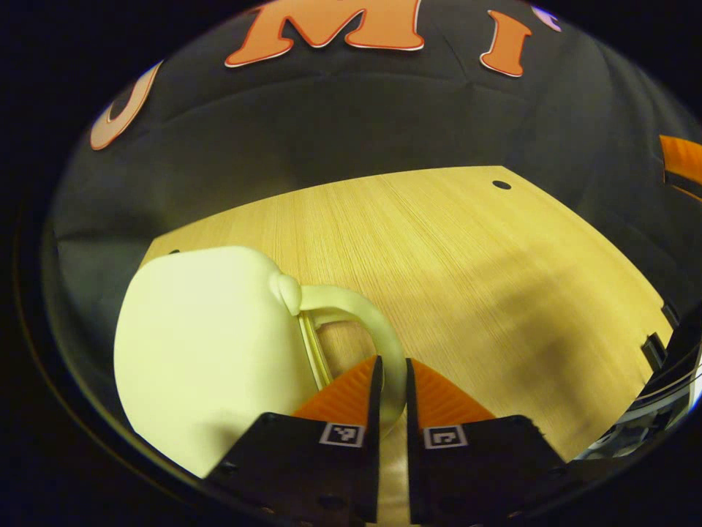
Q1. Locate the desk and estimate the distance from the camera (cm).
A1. (454, 248), 38.3 cm

